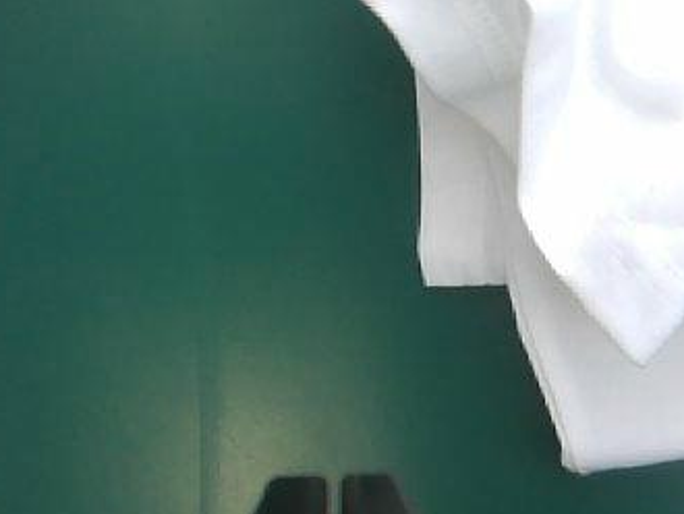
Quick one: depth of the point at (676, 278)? 22.8 centimeters
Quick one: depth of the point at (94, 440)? 35.0 centimeters
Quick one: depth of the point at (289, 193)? 33.5 centimeters
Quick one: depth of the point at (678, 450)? 29.7 centimeters
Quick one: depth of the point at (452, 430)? 31.6 centimeters
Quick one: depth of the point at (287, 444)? 33.1 centimeters
